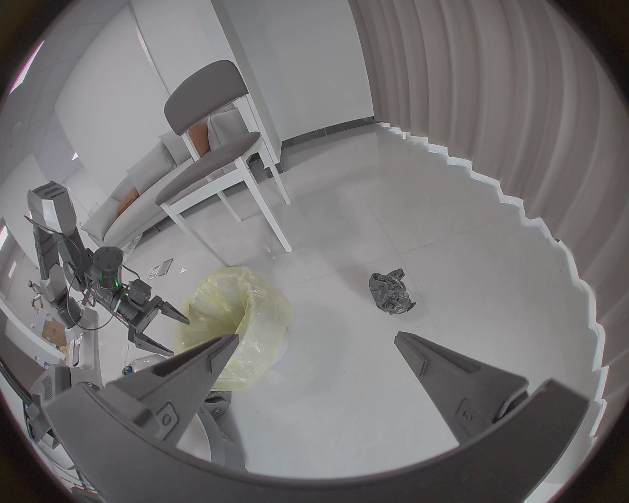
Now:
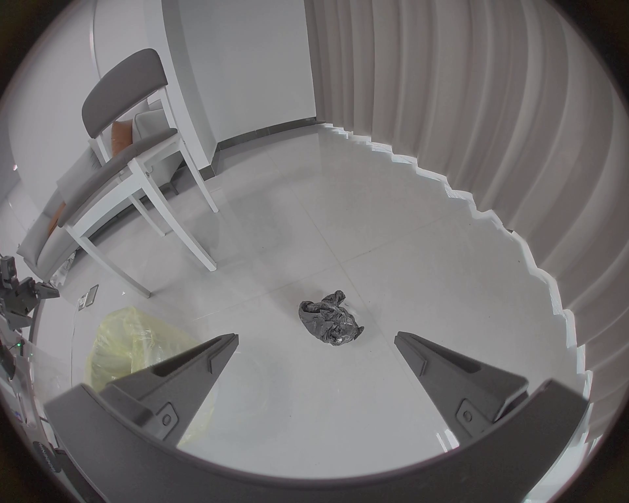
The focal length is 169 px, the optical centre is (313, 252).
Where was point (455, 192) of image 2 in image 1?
[506, 197]
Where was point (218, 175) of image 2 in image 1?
[286, 171]
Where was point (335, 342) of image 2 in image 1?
[393, 309]
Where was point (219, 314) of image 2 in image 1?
[293, 286]
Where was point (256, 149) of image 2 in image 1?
[317, 148]
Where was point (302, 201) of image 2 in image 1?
[366, 198]
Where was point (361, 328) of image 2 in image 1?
[413, 303]
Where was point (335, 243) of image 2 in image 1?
[395, 237]
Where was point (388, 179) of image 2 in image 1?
[444, 181]
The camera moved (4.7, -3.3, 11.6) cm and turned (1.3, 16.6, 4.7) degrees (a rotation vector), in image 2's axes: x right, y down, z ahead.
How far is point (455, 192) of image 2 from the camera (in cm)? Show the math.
In image 1: (506, 197)
Lens distortion: too large to triangulate
Depth ~ 66.1 cm
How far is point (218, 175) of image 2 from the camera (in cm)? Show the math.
In image 1: (286, 171)
Lens distortion: too large to triangulate
Depth ~ 107.4 cm
